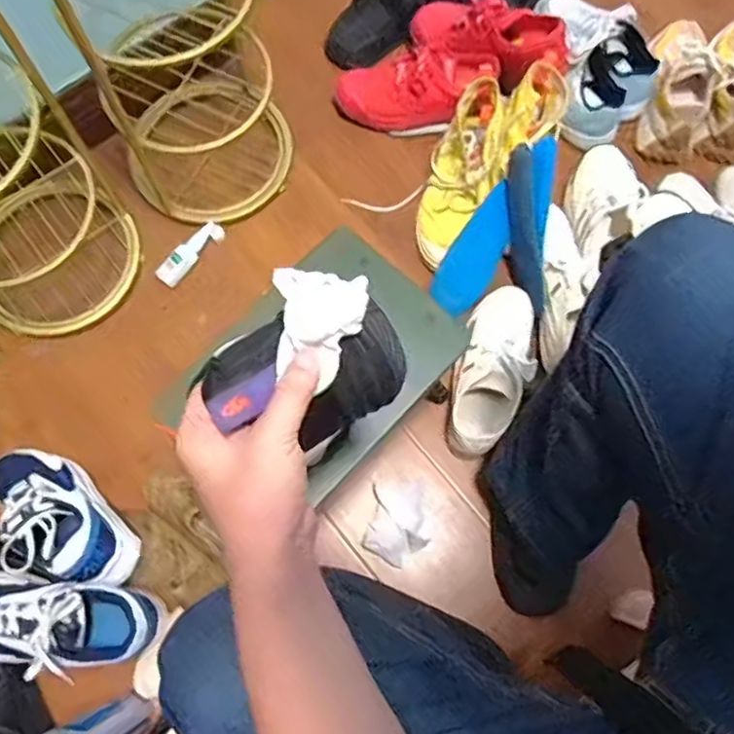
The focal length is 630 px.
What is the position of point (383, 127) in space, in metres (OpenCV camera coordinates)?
(0.026, -0.390, 1.036)

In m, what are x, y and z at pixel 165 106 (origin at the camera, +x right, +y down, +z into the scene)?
(-0.280, -0.362, 0.880)

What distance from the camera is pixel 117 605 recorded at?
0.74 meters

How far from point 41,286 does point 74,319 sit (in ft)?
0.21

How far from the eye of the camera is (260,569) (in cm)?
34.8

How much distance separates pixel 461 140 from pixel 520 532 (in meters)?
0.56

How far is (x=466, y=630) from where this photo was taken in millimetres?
801

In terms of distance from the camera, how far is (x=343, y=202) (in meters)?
1.00

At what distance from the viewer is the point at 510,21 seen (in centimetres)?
95.7

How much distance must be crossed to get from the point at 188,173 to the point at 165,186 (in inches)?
1.63

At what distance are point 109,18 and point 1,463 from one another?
59.5 centimetres

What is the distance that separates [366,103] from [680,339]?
0.70 meters

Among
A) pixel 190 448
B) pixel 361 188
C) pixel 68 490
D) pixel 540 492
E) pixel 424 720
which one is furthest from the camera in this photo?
pixel 361 188

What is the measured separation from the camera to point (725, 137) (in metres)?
1.01

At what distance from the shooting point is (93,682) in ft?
2.68

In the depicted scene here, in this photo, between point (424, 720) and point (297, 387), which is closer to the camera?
point (297, 387)

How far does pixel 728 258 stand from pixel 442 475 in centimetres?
50.4

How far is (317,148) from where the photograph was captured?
102.8cm

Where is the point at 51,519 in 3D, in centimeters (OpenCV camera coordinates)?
(-37.6, 18.2, 73.3)

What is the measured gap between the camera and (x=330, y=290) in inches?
14.76

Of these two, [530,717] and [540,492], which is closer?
[530,717]

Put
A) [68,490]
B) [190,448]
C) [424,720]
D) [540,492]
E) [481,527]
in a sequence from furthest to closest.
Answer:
[481,527] > [68,490] > [540,492] > [424,720] > [190,448]

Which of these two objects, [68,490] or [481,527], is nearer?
[68,490]
